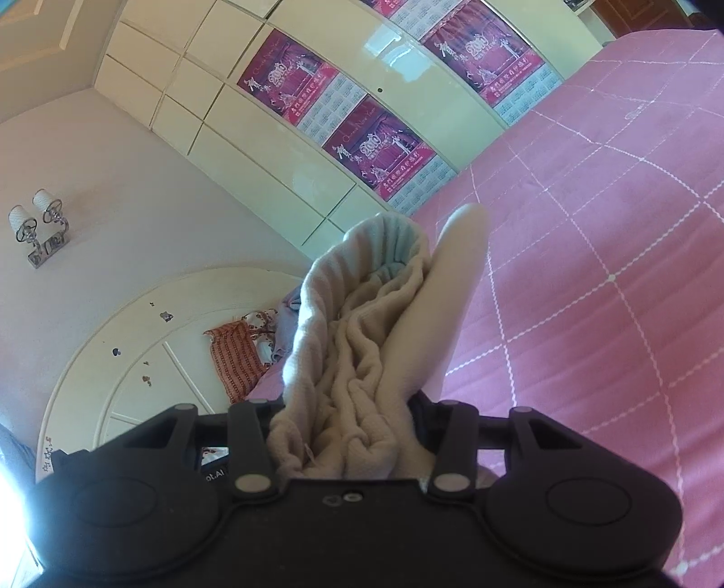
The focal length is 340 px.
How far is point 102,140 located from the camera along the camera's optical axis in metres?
1.43

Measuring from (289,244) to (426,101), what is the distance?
3.786 feet

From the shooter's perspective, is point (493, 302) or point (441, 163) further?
point (441, 163)

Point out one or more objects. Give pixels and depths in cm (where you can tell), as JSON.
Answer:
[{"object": "bed", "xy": [611, 235], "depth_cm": 31.1}, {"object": "ribbed waistband", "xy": [385, 244]}]

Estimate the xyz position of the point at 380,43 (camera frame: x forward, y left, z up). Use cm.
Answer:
(122.3, -11.7, 124.6)

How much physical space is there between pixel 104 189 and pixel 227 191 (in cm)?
78.2

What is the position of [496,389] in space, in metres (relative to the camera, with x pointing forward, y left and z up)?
(0.353, -0.158, -0.090)

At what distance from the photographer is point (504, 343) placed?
1.258 ft

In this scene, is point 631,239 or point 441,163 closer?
point 631,239

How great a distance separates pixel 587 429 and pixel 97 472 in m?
0.31

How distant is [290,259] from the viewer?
1.97 metres

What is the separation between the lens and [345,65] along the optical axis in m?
1.33

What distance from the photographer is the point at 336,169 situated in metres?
1.69

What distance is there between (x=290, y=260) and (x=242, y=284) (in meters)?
0.43

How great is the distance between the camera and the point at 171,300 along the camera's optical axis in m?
1.30

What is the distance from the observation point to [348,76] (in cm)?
136.2

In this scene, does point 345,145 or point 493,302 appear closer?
point 493,302

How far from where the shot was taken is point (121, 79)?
1.47 metres
